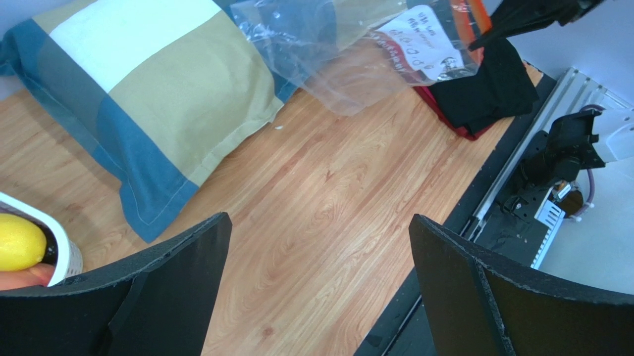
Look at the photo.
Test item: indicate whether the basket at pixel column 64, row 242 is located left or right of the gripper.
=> Left
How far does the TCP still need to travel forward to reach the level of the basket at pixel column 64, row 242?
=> Around 10.8 centimeters
